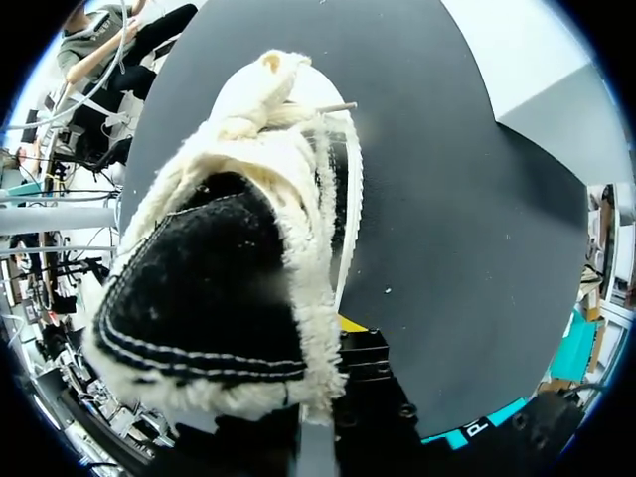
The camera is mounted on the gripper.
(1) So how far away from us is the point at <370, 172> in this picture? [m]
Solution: 0.136 m.
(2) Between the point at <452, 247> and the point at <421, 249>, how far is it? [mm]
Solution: About 28 mm.
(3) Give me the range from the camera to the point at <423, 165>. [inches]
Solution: The camera is 5.2 in from the point at <423, 165>.
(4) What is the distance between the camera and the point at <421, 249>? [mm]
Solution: I'd estimate 138 mm.
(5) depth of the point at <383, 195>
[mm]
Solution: The point at <383, 195> sits about 136 mm away.
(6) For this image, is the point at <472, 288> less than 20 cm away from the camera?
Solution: Yes
